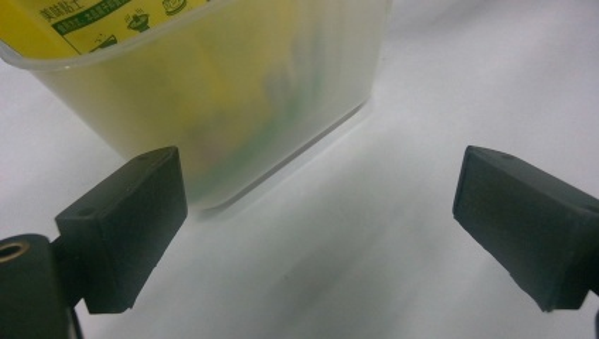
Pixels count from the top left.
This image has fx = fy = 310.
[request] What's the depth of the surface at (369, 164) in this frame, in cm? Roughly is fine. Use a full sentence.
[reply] Seen from the camera, the surface at (369, 164) lies at a depth of 16 cm.
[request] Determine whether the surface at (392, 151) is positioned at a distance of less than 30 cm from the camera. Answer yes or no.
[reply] yes
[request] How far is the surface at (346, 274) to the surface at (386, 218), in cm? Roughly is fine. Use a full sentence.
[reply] The 3D distance between the surface at (346, 274) and the surface at (386, 218) comes to 3 cm.
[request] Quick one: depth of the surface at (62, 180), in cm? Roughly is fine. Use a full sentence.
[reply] Judging by eye, the surface at (62, 180) is 17 cm from the camera.
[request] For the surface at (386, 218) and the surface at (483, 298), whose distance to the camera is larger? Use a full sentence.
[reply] As for the surface at (386, 218) and the surface at (483, 298), the farther away is the surface at (386, 218).
